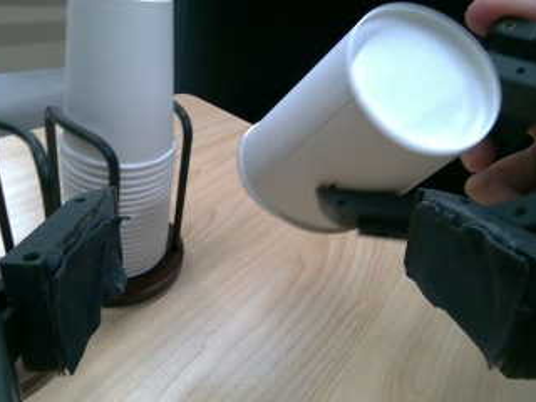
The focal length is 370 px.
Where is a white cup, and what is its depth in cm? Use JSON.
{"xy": [391, 106], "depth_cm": 12.3}
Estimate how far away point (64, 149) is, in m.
0.22
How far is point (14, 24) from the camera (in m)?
1.30
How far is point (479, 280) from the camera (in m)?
0.07
